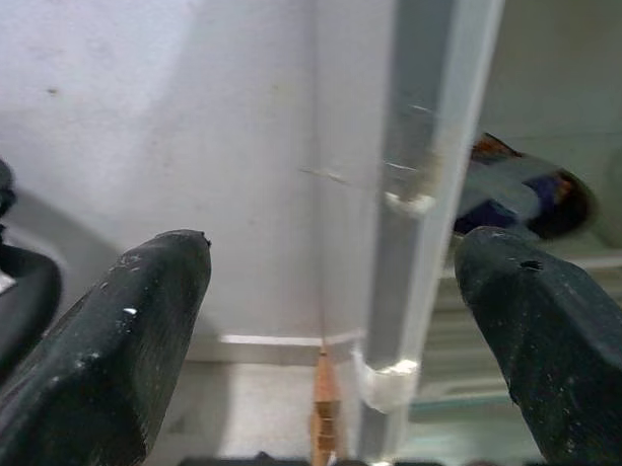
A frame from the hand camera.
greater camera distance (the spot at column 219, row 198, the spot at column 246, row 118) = the spot at column 219, row 198
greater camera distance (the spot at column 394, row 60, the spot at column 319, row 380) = the spot at column 319, row 380
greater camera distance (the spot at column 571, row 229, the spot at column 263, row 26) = the spot at column 263, row 26
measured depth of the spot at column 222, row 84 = 58.1 centimetres
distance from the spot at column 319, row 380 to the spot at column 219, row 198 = 36.7 centimetres
